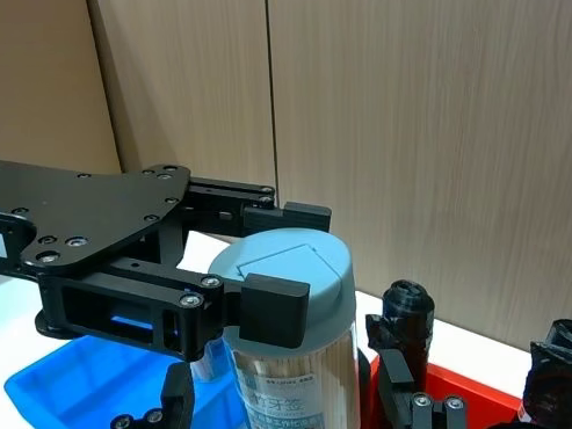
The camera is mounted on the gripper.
Compare the point at column 281, row 187 with the point at column 549, row 360: which one is closer to the camera? Reply in plain English. Answer: The point at column 549, row 360 is closer to the camera.
Compare the point at column 528, row 274 with the point at column 77, row 50: which one is closer to the camera? Reply in plain English. Answer: The point at column 528, row 274 is closer to the camera.
Compare the point at column 127, row 34 with the point at column 196, row 416: which one is closer to the camera? Reply in plain English. Answer: The point at column 196, row 416 is closer to the camera.
distance from camera to the point at column 334, row 17? Reply in plain English. Answer: Looks like 531 mm.
What's the spatial distance between the point at column 127, row 34 and the point at column 528, row 274? Reply in plain English. Answer: 693 mm
